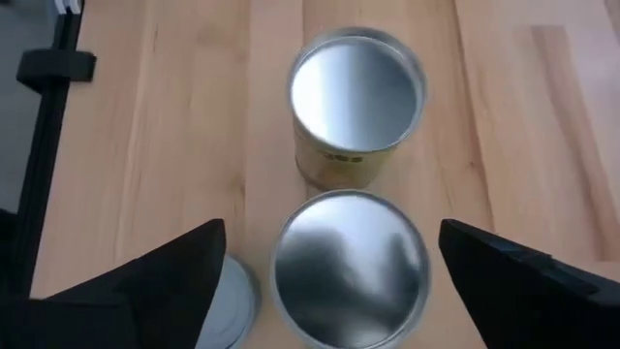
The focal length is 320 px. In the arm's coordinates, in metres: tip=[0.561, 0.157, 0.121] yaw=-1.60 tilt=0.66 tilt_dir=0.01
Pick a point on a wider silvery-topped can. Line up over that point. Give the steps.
Wider silvery-topped can: at (358, 79)
Going straight down, the gripper lands at: (335, 238)
Offset right in the image ≈ 0.013 m
Offset up in the image ≈ 0.075 m
Image right, in the arm's axes = (cos(yaw), sin(yaw)) = (cos(-1.60), sin(-1.60)) = (-0.029, -1.000)
Image up, in the arm's axes = (-sin(yaw), cos(yaw)) = (1.000, -0.029)
Move = offset right × image right + offset up × image up = 0.013 × (-0.029, -1.000) + 0.075 × (1.000, -0.029) = (0.075, -0.015) m
Goal = tip + move = (0.561, 0.157) + (0.075, -0.015) = (0.636, 0.142) m
Length of the move = √(0.075² + (-0.015)²) = 0.076 m
Lined up before moving (within 0.02 m)? 0.076 ≥ 0.02, so no
